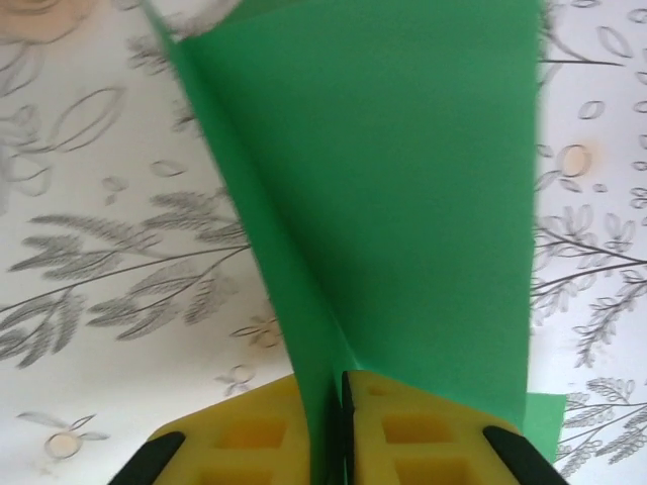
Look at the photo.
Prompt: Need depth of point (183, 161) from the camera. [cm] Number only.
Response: 9.5

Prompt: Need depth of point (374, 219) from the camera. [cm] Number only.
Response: 10.4

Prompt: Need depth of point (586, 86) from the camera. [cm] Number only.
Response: 10.3

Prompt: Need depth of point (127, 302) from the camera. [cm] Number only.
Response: 10.1

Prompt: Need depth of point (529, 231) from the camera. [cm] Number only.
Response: 11.0

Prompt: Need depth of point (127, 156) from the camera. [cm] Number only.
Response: 9.4

